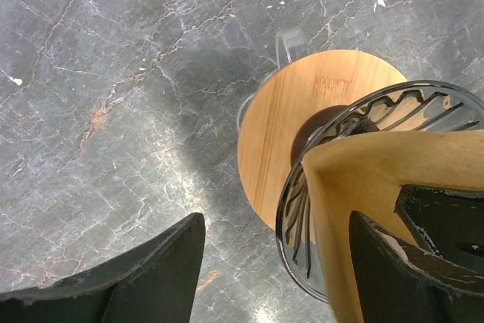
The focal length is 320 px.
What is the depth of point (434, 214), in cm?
13.0
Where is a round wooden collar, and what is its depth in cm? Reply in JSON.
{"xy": [332, 77], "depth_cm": 18.0}
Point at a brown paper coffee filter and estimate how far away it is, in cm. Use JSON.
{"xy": [360, 167], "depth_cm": 13.7}
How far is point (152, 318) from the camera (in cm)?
8.7
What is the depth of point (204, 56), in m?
0.248
